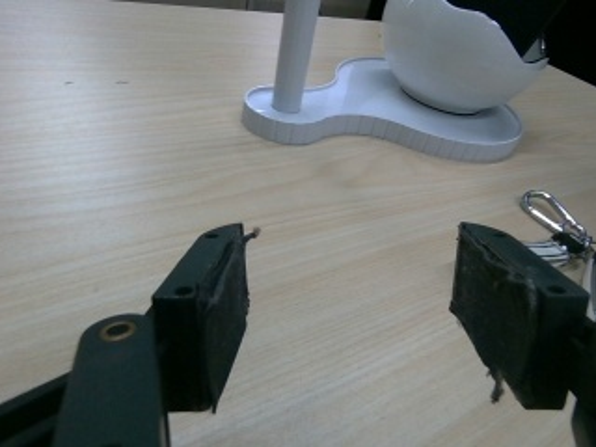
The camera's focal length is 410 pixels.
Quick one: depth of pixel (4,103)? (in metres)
0.240 m
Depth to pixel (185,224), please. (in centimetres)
19.1 cm
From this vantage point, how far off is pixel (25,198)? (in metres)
0.186 m
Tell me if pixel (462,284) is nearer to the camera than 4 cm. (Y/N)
N
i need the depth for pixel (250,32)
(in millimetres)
430 mm
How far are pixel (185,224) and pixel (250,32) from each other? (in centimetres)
31.3 cm
